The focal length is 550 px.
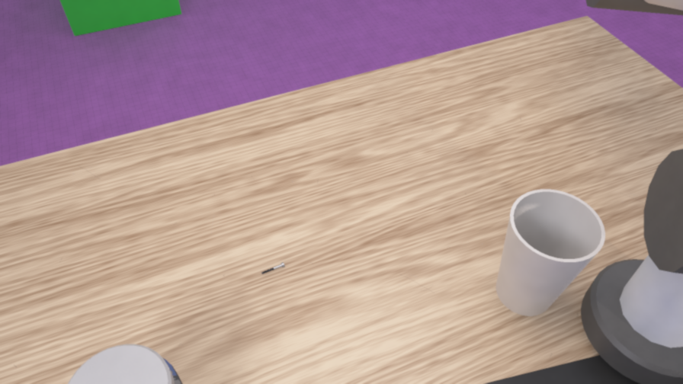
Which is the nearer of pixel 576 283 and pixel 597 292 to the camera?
pixel 597 292

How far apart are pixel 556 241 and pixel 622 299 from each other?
0.255ft

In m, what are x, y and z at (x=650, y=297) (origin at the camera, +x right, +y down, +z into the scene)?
(0.262, 0.090, 0.469)

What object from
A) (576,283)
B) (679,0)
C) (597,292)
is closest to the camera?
(679,0)

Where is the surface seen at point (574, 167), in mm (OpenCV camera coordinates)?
(289, -31, 684)

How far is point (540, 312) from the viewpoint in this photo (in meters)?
0.543

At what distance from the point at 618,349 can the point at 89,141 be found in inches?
58.34

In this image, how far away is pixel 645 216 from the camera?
454 millimetres

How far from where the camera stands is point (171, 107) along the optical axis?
1.679 metres

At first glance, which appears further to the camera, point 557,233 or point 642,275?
point 557,233

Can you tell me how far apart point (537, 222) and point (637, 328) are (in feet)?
0.414

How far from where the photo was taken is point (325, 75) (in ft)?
5.866

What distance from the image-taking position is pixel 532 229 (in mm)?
540

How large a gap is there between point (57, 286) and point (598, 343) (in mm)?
533

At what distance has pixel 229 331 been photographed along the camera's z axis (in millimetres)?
534

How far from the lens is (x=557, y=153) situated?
2.294ft

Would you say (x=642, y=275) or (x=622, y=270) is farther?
(x=622, y=270)

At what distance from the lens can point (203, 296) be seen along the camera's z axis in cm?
55.9

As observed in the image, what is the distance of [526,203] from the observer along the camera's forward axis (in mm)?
510

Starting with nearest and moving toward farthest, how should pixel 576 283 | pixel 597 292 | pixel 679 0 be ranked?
pixel 679 0 < pixel 597 292 < pixel 576 283

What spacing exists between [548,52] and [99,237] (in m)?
0.683

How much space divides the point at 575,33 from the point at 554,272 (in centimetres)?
55.4

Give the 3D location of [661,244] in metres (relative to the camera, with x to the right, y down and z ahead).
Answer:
(0.244, 0.040, 0.422)
